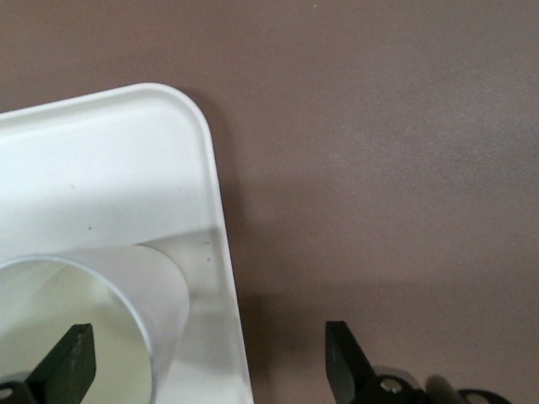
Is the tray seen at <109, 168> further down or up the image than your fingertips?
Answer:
Up.
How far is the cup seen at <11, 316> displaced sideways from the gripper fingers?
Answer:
Left: 8.3 cm.
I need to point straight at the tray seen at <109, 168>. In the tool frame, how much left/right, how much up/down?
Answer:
Left: 5.6 cm and up: 6.3 cm.
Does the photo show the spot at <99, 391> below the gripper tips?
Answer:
Yes.
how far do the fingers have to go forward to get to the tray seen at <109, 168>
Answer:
5.5 cm.
